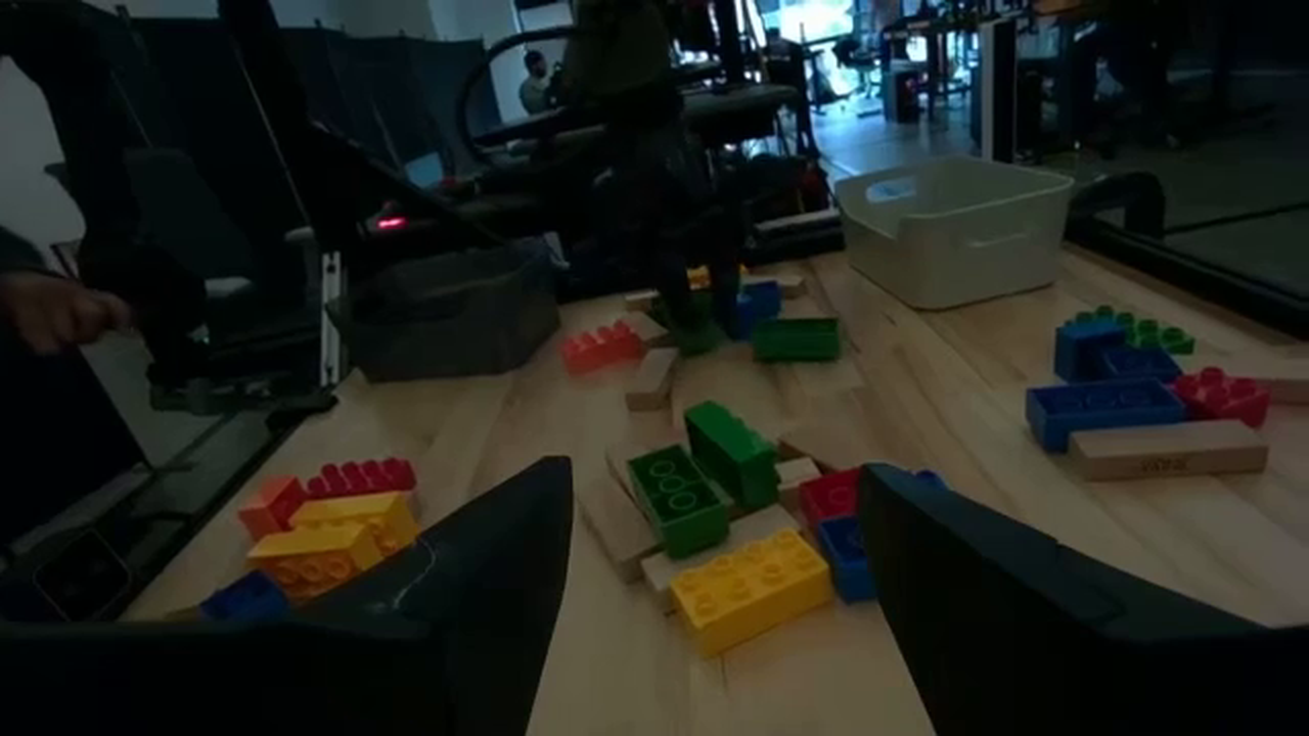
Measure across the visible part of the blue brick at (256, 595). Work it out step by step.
Physical span ≈ 4.2 cm
Endpoints: (211, 595), (285, 595)
Span in pixels = 285 − 211 = 74 px
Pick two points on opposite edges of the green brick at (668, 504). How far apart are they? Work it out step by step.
Physical span ≈ 3.3 cm
Endpoints: (648, 516), (706, 484)
Span in pixels = √((706 − 648)² + (516 − 484)²) = 66 px
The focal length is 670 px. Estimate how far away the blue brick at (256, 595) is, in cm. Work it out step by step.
Depth = focal length × physical span / span in pixels = 670 × 4.2 / 74 = 38.0 cm
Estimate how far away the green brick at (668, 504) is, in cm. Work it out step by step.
Depth = focal length × physical span / span in pixels = 670 × 3.3 / 66 = 33.5 cm
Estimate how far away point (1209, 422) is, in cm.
32.6
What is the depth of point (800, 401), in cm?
45.4
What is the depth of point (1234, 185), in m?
3.162
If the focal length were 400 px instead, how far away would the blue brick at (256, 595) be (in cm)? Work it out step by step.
Depth = focal length × physical span / span in pixels = 400 × 4.2 / 74 = 22.7 cm
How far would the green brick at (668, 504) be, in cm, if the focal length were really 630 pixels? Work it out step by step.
Depth = focal length × physical span / span in pixels = 630 × 3.3 / 66 = 31.5 cm
